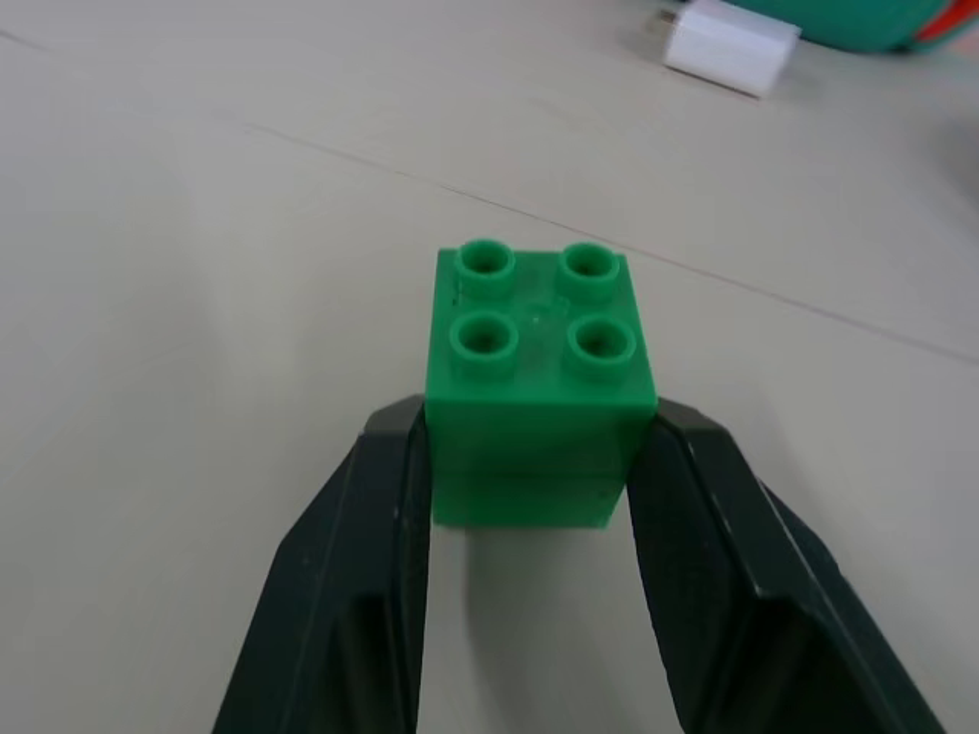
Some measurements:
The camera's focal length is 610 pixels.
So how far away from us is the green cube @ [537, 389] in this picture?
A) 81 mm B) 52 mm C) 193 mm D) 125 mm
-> A)
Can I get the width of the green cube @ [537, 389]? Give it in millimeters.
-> 31 mm
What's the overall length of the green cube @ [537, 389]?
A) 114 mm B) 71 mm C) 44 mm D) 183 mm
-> C)
